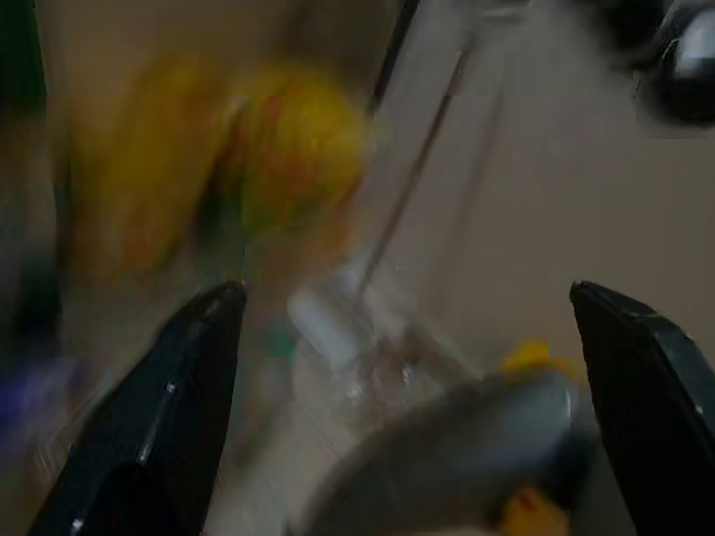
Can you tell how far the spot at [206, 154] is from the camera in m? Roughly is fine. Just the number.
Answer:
0.25
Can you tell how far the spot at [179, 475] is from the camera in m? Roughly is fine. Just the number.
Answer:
0.08
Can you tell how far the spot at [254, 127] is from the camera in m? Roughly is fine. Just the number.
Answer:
0.25
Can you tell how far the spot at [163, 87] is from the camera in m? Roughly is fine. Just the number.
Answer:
0.24
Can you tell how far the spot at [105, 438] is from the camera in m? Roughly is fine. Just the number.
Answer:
0.07
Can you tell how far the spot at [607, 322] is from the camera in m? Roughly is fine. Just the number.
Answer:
0.09
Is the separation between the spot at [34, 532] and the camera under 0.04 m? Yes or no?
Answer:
no
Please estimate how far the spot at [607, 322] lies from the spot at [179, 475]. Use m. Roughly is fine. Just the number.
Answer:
0.07
